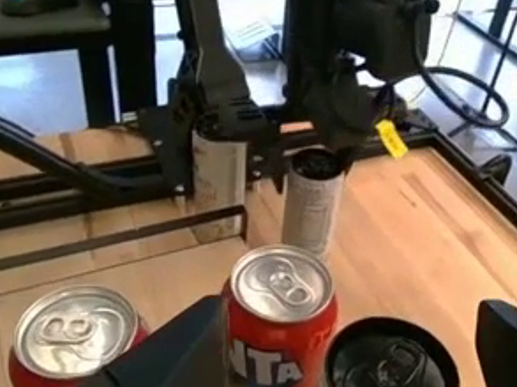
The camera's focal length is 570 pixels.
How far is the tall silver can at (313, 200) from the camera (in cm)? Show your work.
Real size ≈ 5.5 cm
Edge pixels: (286, 195), (337, 206)
Apparent size = √((337 − 286)² + (206 − 195)²) = 52 px
Depth = focal length × real size / apparent size = 570 × 5.5 / 52 = 60.3 cm
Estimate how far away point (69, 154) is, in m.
0.800
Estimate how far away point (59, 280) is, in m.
0.431
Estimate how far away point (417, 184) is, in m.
0.847
